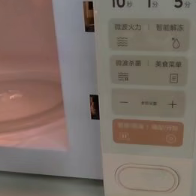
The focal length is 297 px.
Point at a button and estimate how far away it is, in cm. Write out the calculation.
Pixel: (147, 178)
Edges: (115, 175), (178, 180)
Apparent size = sqrt((178 - 115)**2 + (180 - 175)**2) = 63 px
True size ~ 5.7 cm
Depth = focal length * true size / apparent size = 297 * 5.7 / 63 = 26.9 cm
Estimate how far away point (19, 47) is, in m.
0.548
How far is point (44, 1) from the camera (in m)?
0.505
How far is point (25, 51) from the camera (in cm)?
55.1
